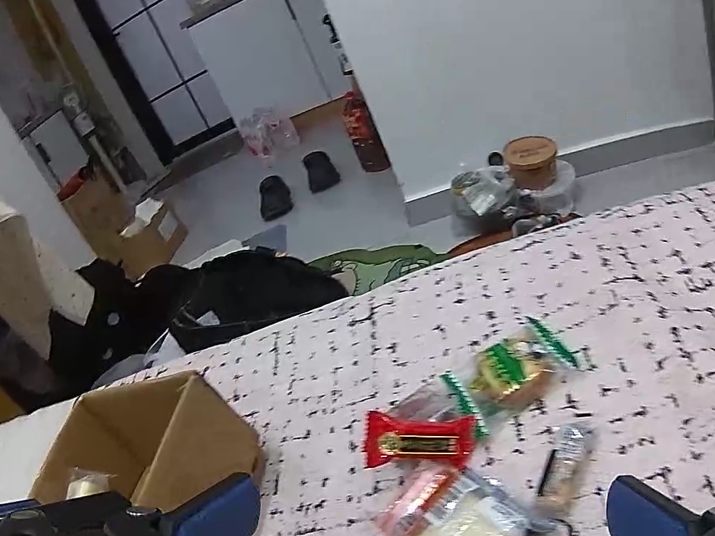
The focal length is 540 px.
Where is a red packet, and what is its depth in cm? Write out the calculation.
Pixel: (390, 437)
Opposite edges: (365, 439), (474, 443)
Apparent size = sqrt((474 - 365)**2 + (443 - 439)**2) = 109 px
True size ~ 7.1 cm
Distance = focal length * true size / apparent size = 540 * 7.1 / 109 = 35.2 cm
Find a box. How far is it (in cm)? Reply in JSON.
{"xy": [156, 463], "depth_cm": 29.3}
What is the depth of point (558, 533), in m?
0.287
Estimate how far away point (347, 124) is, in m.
1.684
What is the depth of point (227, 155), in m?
2.592
